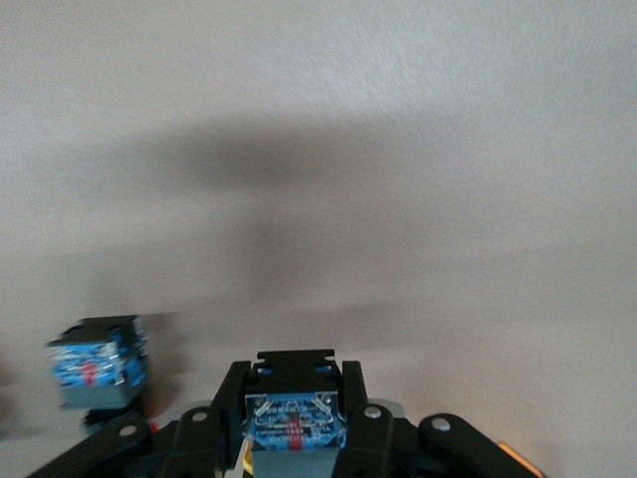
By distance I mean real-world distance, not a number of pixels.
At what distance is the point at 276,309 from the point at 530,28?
0.18 m

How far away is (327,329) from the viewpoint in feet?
0.70

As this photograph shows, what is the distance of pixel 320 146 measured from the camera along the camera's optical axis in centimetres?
18.2

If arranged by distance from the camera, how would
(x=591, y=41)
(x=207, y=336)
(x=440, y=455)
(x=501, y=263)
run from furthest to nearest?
(x=207, y=336)
(x=501, y=263)
(x=591, y=41)
(x=440, y=455)

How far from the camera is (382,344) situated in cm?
21.5

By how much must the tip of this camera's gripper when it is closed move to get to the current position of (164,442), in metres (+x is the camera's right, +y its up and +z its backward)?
(-0.034, 0.001, 0.054)

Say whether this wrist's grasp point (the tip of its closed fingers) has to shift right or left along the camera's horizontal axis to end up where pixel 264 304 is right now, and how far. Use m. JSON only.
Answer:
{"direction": "left", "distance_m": 0.020}

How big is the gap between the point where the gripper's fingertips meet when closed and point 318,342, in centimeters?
5.3

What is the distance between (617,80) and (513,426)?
19.4cm

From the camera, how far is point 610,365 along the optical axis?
21.5cm

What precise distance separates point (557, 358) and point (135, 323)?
0.780 feet

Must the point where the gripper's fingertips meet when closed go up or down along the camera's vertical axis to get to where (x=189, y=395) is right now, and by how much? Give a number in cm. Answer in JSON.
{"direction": "down", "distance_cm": 3.4}

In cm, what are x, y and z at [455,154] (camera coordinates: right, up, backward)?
(6.3, 4.0, -18.1)

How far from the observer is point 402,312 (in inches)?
8.21

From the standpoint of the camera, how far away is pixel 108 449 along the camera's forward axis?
0.326 feet

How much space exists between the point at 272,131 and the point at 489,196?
10.9 cm

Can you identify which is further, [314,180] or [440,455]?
[314,180]

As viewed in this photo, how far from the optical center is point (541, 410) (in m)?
0.23

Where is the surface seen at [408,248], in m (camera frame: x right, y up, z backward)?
(0.045, -0.004, -0.197)

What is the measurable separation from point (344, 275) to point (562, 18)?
0.15 m

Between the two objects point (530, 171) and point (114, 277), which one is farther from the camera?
point (114, 277)

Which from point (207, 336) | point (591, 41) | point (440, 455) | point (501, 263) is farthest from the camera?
point (207, 336)

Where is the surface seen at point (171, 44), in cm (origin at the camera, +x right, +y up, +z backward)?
(-6.6, 8.7, -16.9)

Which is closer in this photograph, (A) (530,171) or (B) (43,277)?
(A) (530,171)

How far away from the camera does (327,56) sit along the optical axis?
0.554 feet

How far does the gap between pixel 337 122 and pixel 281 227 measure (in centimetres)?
5.8

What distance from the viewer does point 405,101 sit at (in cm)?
17.4
